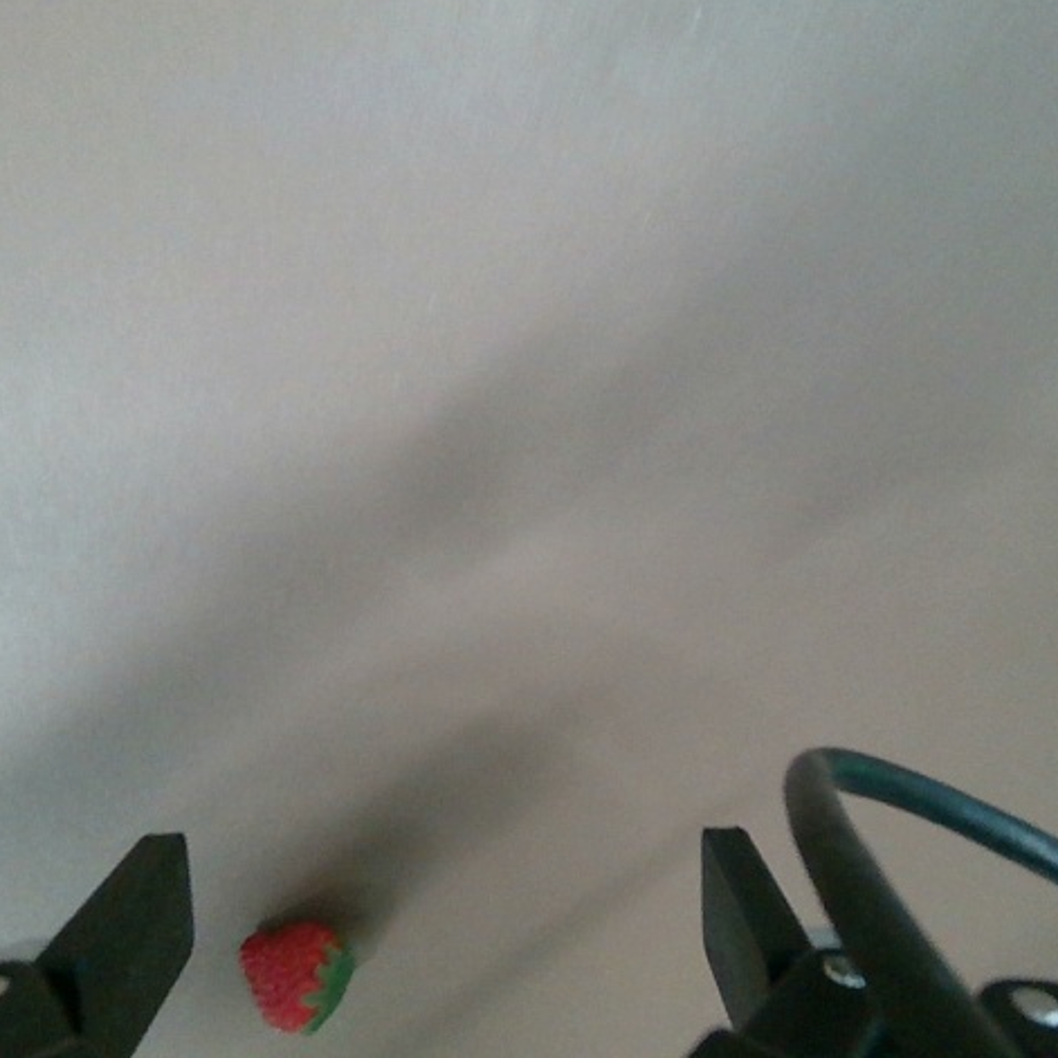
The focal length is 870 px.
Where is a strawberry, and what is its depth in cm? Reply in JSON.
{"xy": [297, 976], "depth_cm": 28.1}
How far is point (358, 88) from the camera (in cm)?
22.0
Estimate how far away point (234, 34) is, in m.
0.213
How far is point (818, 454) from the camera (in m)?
0.263
